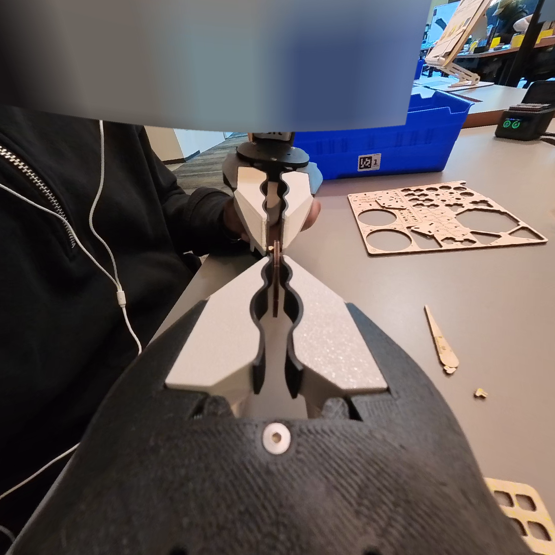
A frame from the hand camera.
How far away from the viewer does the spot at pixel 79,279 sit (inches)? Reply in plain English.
7.9 inches.
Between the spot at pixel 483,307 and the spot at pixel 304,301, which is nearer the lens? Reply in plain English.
It's the spot at pixel 304,301.
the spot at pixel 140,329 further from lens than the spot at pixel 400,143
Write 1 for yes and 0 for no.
0
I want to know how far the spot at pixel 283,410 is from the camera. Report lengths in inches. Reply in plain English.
Somewhere near 6.6 inches.
